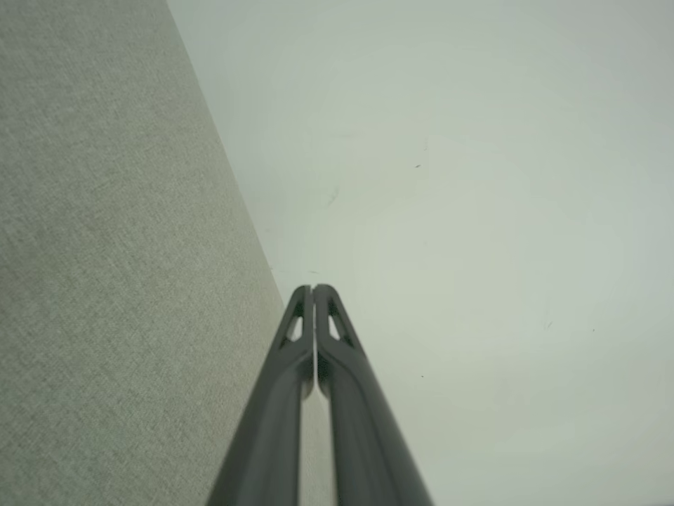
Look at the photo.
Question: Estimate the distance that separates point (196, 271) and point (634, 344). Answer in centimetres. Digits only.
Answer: 79

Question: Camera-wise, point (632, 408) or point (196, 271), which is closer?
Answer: point (196, 271)

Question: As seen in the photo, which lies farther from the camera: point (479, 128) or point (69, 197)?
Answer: point (479, 128)

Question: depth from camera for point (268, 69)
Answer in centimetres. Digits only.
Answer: 47

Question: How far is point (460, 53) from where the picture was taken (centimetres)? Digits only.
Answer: 46

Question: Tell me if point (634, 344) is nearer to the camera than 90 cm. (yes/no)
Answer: yes

